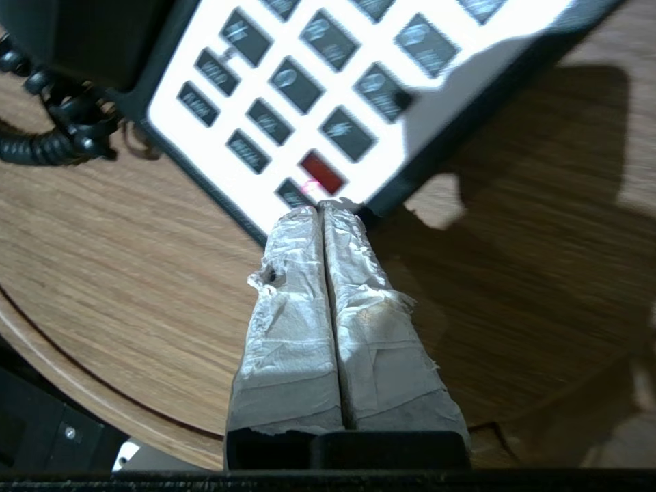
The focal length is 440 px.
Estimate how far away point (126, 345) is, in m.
0.22
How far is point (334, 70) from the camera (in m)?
0.12
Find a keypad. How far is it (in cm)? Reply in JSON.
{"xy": [424, 43], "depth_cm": 10.5}
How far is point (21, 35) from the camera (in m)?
0.11
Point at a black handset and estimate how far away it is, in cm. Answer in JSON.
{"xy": [311, 100], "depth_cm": 12.1}
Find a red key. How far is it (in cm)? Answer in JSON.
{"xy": [314, 165], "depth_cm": 12.9}
